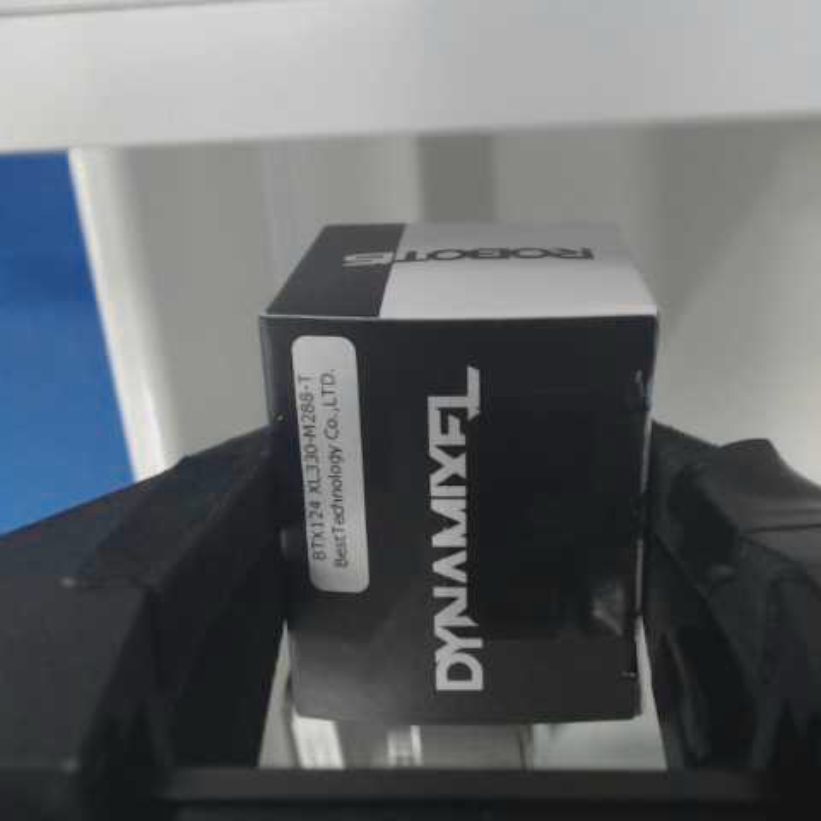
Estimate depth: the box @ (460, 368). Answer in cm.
12.8 cm from the camera.
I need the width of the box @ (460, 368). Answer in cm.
It measures about 4.4 cm.
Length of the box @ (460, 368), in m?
About 0.070 m, I think.
